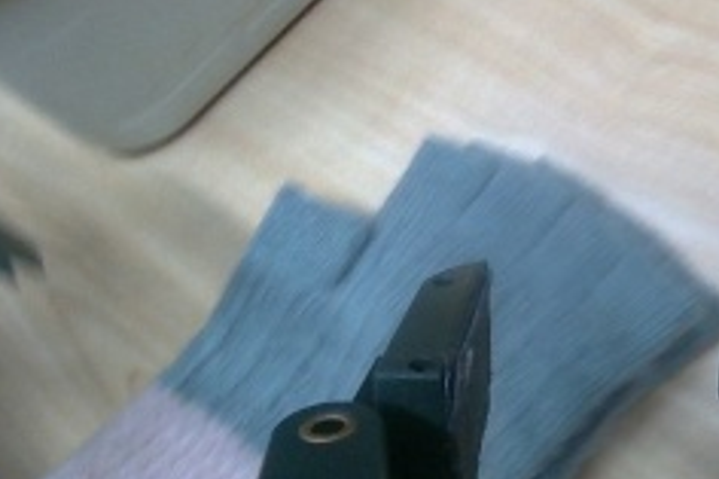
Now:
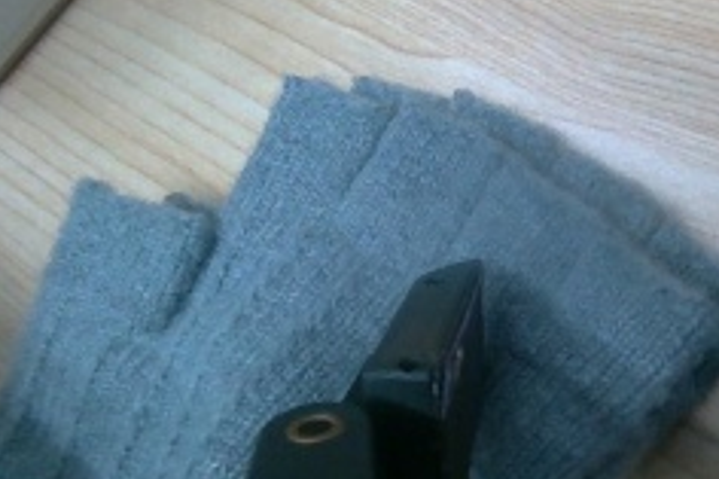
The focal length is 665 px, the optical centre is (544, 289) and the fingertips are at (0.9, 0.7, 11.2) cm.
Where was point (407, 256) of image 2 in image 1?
[503, 253]
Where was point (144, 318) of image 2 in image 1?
[325, 277]
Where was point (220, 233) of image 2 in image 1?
[378, 228]
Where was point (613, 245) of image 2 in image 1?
[642, 256]
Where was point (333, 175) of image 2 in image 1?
[456, 200]
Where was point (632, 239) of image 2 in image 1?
[655, 254]
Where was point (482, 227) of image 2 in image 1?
[554, 240]
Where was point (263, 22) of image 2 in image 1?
[387, 101]
